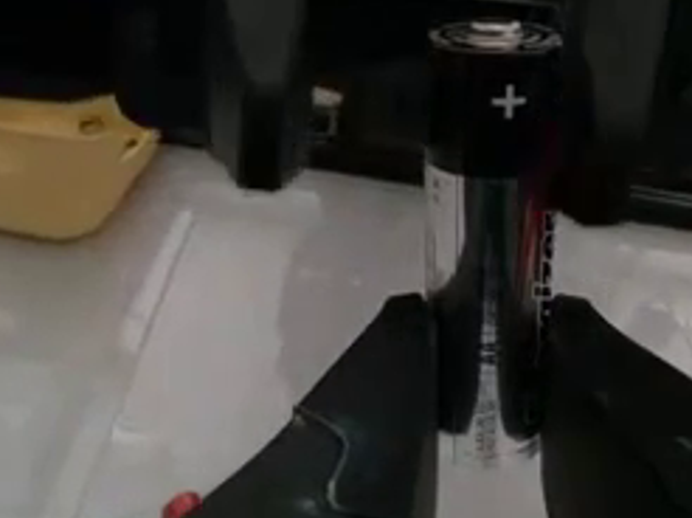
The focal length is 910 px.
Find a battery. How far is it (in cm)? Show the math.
Pixel: (490, 108)
Edge pixels: (427, 239), (548, 244)
Apparent span = sqrt((548 - 427)**2 + (244 - 239)**2) = 121 px
True span ~ 1.3 cm
Depth = focal length * true span / apparent span = 910 * 1.3 / 121 = 9.8 cm
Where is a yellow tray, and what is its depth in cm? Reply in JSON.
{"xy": [29, 164], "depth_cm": 41.6}
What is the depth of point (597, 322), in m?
0.10
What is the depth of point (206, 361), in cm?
38.1
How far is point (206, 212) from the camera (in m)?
0.50
